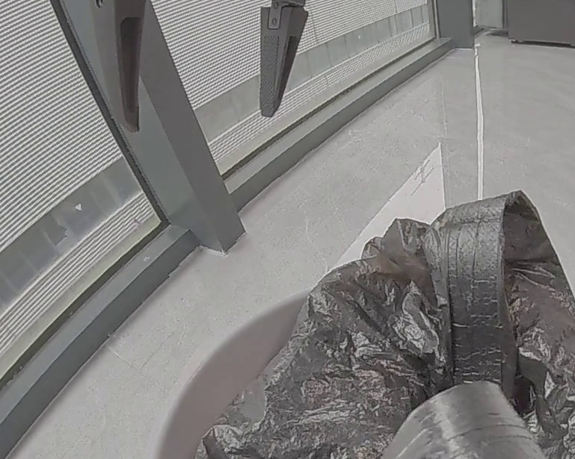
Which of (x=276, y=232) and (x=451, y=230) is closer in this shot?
(x=451, y=230)

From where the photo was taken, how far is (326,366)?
172 mm

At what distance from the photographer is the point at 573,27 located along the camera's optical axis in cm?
132.1

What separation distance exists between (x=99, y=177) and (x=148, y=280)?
199 millimetres

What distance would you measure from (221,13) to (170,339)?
63.5 centimetres

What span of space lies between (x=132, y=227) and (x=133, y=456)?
1.390 feet

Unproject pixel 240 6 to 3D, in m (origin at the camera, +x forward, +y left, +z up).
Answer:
(0.801, 0.113, 0.477)

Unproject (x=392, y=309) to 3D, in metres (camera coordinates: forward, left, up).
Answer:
(0.187, -0.052, -0.040)

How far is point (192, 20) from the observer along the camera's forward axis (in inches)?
28.47

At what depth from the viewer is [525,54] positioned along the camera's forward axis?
4.473 ft

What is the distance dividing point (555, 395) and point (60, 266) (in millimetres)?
714

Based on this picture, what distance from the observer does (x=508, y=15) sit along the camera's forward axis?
4.752ft

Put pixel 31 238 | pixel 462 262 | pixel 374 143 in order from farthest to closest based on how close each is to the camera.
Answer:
pixel 374 143, pixel 31 238, pixel 462 262

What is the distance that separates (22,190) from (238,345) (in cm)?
52.4

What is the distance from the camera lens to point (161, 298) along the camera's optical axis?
673 mm

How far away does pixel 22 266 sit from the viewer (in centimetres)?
58.0

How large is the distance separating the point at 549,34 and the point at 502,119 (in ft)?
3.164

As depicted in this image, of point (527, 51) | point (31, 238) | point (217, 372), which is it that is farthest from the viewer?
point (527, 51)

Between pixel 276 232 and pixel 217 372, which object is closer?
pixel 217 372

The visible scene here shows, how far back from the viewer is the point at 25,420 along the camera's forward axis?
52.2cm

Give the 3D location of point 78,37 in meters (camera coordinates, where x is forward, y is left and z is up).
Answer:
(0.551, 0.321, 0.294)

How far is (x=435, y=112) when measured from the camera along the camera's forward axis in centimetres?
100.9

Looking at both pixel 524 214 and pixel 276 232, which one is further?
pixel 276 232
